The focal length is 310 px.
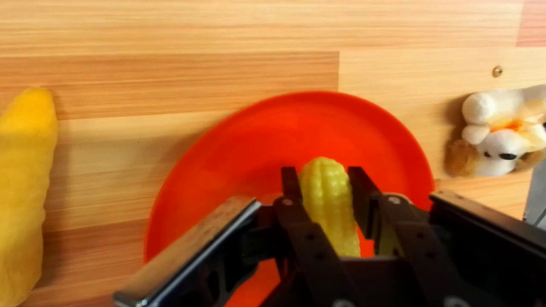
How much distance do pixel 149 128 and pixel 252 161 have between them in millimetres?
63

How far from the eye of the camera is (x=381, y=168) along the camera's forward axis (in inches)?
8.64

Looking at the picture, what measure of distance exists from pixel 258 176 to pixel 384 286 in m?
0.124

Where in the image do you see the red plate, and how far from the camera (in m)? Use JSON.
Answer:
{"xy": [204, 179], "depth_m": 0.191}

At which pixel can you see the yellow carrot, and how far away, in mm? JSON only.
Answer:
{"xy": [24, 179], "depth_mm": 150}

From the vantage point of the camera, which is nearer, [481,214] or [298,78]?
[481,214]

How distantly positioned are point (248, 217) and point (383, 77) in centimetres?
14.2

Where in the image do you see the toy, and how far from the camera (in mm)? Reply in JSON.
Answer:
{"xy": [503, 137], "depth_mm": 213}

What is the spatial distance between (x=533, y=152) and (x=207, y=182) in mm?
227

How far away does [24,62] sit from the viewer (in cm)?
15.4

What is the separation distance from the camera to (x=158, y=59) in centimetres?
16.8

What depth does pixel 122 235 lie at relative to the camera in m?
0.190

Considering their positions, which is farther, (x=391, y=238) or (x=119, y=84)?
(x=119, y=84)

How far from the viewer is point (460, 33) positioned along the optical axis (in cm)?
21.1

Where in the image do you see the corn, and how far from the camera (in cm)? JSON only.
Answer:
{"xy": [329, 201], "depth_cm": 16.0}

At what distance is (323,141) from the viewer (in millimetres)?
205

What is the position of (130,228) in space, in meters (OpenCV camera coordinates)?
(-0.087, 0.045, 0.191)

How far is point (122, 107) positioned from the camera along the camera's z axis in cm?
17.1

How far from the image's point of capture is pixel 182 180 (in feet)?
0.612

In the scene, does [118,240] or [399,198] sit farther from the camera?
[118,240]

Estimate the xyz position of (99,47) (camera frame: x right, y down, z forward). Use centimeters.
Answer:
(-8.9, -5.4, 16.0)
